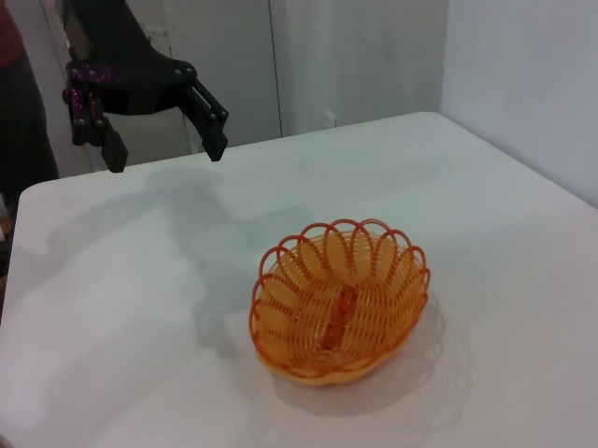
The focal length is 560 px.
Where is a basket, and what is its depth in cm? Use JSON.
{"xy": [339, 301], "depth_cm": 50.2}
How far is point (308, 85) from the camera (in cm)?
183.7
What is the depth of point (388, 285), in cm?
51.2
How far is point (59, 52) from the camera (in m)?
1.778
